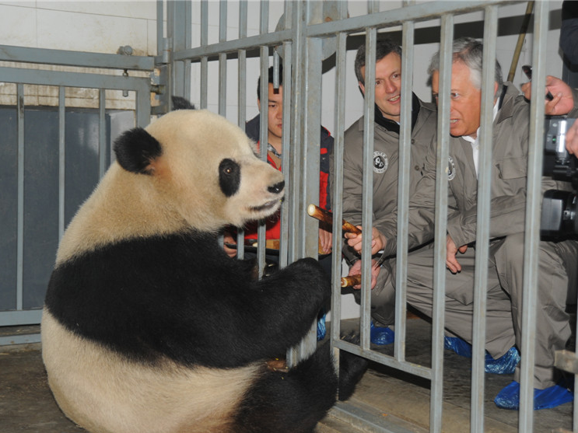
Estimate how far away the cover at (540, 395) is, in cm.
256.6
